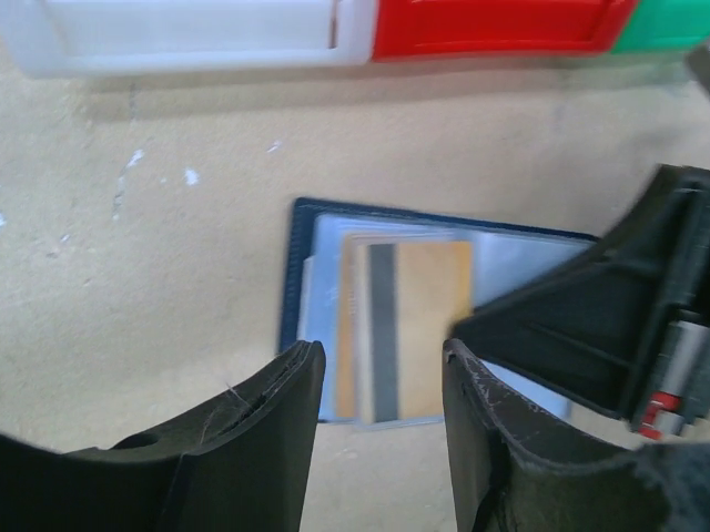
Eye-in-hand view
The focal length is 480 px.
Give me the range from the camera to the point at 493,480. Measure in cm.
6.7cm.
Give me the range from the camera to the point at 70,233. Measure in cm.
20.0cm.
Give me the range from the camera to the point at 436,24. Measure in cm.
18.5cm.
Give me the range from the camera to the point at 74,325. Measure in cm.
20.3cm.
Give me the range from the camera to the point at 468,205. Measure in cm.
23.9cm.
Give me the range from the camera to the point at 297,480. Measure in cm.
11.5cm.
